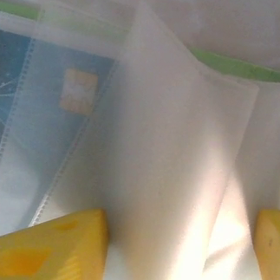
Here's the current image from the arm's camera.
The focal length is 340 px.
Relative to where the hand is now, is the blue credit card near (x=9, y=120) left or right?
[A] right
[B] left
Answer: B
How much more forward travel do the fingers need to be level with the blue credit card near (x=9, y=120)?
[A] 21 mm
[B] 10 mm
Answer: B
